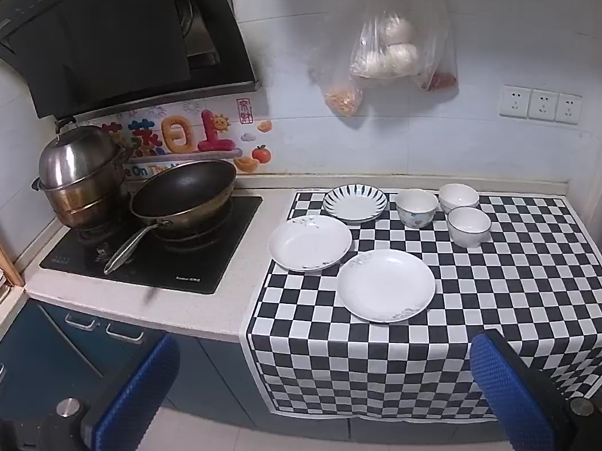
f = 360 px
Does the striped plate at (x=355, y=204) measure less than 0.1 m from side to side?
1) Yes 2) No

2

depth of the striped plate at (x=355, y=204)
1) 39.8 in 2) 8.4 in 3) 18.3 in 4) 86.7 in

1

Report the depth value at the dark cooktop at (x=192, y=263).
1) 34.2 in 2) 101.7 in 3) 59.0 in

1

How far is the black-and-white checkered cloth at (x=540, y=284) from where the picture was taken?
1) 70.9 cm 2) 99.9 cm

1

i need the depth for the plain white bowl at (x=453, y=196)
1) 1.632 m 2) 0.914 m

2

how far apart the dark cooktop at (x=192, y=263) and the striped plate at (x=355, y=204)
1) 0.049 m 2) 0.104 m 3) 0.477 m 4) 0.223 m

3

